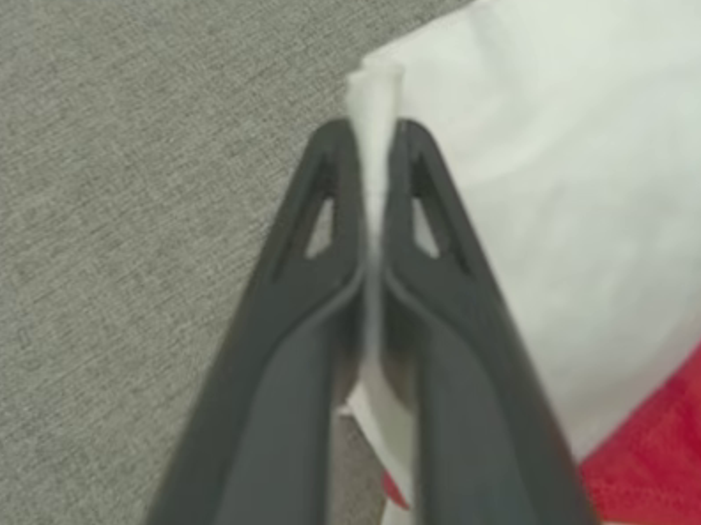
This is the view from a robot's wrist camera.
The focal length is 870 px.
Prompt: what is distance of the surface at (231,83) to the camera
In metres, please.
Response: 0.223 m

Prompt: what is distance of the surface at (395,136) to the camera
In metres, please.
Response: 0.098 m

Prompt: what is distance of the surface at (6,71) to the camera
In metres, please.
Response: 0.235 m

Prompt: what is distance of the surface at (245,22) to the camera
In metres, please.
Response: 0.232 m

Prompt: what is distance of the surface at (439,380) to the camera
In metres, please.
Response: 0.075 m

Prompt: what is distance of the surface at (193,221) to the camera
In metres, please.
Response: 0.207 m

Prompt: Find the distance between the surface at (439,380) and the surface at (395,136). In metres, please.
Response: 0.033 m

